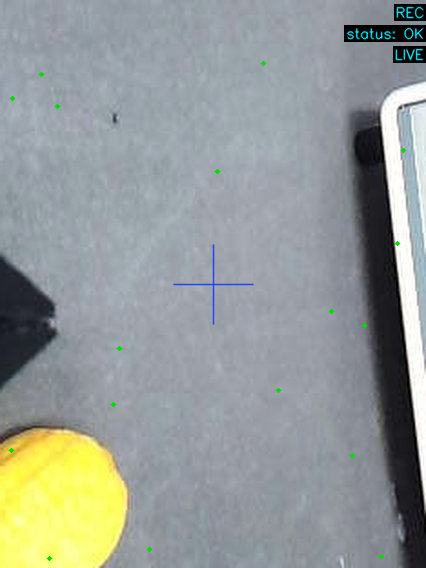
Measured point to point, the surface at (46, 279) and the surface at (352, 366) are 19.4 cm apart.
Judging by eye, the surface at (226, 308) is 33.7 cm from the camera.
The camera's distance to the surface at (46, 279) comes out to 26.6 cm.
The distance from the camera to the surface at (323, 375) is 39.0 cm.
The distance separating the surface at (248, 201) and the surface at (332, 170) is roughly 7.4 cm.
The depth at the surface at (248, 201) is 35.4 cm.
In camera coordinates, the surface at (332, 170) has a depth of 41.1 cm.
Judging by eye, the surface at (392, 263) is 45.1 cm from the camera.
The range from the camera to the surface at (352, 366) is 41.0 cm.
